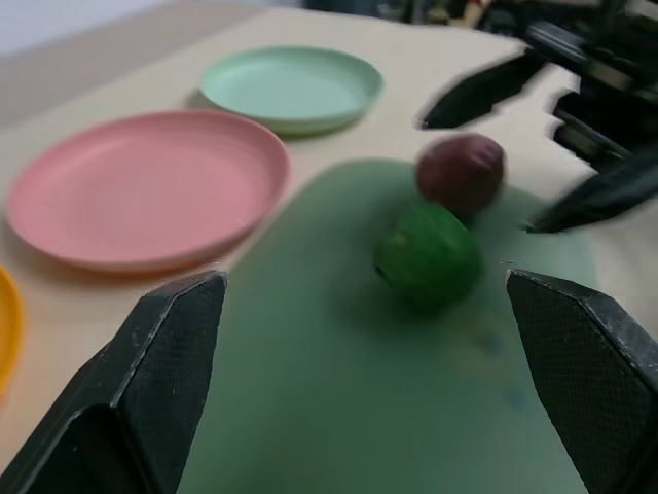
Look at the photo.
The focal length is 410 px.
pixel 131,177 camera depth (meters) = 0.327
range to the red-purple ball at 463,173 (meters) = 0.262
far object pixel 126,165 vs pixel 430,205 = pixel 126,165
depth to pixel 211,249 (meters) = 0.259
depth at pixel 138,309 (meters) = 0.071
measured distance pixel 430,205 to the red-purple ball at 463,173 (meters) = 0.062
